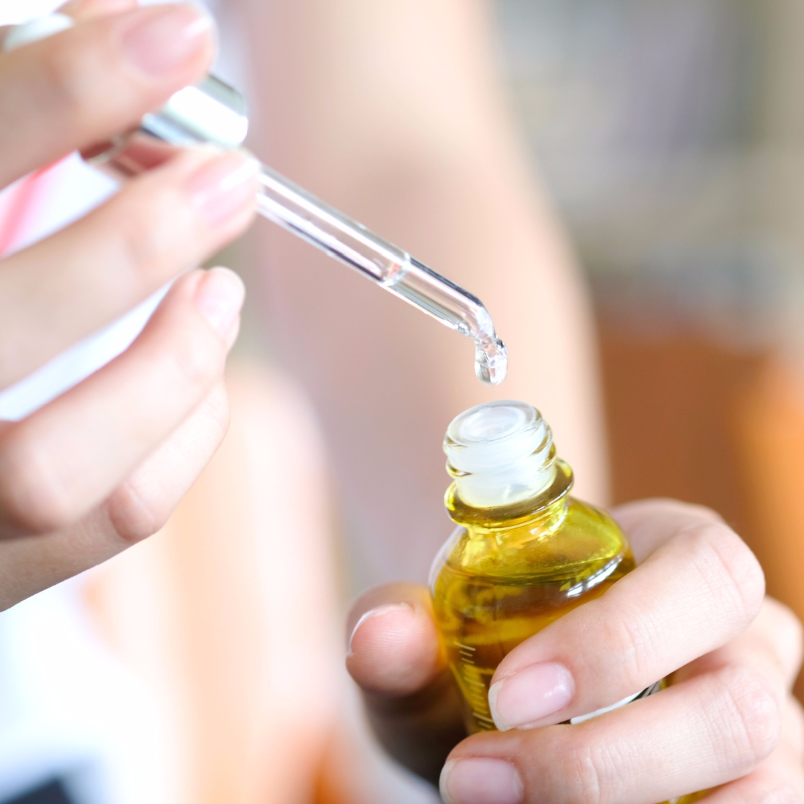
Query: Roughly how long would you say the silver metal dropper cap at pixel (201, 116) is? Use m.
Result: Probably 0.016m.
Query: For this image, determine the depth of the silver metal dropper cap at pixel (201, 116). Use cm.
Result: It's 18.7cm away.
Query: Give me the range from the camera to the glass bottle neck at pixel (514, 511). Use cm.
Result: Roughly 22.0cm from the viewpoint.
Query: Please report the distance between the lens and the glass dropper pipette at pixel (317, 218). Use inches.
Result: About 8.1in.
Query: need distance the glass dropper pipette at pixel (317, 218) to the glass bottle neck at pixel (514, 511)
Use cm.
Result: Just about 6.2cm.
